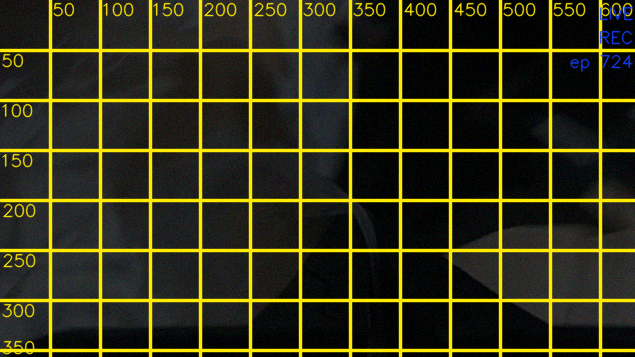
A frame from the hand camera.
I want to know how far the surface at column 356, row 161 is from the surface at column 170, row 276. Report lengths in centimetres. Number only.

6.9

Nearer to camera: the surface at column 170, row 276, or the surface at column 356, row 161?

surface at column 356, row 161

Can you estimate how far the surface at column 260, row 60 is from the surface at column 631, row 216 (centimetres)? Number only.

21.6

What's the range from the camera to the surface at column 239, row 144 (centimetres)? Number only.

16.7

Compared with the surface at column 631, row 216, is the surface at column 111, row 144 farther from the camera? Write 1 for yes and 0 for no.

0

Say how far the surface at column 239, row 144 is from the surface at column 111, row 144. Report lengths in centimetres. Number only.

4.2

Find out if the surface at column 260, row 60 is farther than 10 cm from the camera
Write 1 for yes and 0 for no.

1

